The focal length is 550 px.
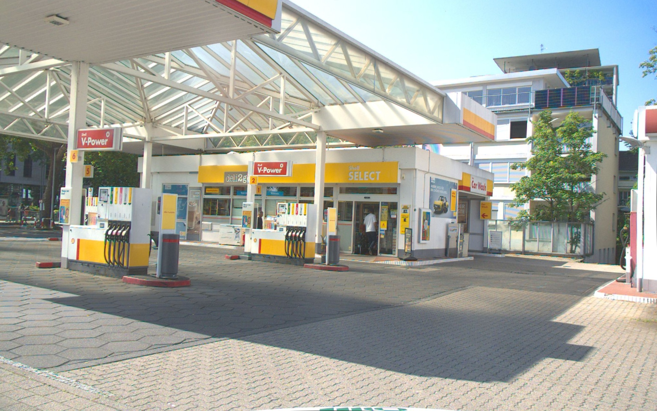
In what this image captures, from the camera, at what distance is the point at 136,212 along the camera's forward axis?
40.4ft

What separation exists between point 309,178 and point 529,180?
1620cm

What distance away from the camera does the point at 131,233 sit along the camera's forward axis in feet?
40.2

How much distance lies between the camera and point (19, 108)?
27.7m

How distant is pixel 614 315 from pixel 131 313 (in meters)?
8.52

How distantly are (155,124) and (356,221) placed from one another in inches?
454

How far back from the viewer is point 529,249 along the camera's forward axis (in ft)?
112

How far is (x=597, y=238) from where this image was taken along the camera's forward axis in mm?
35610

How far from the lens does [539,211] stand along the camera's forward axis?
37970 mm

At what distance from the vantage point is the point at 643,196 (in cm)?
1374

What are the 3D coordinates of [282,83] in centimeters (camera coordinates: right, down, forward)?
(-195, -428, 2096)

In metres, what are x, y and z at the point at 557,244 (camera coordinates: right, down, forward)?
(13.48, 2.44, 33.29)

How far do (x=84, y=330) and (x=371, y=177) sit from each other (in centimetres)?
1670

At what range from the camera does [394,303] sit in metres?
10.9

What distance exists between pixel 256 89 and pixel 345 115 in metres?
3.84

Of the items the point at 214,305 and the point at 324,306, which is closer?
the point at 214,305

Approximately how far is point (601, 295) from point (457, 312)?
5.37 m

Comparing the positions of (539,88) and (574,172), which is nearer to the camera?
(574,172)

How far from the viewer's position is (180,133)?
30.6m

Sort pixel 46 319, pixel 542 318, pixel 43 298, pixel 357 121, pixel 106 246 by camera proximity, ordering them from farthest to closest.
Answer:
pixel 357 121 > pixel 106 246 > pixel 542 318 > pixel 43 298 > pixel 46 319

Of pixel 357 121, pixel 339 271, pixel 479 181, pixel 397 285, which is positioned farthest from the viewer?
pixel 479 181

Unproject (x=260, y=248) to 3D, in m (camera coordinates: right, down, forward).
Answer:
(-2.52, 1.49, 18.88)

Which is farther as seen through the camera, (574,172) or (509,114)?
(509,114)
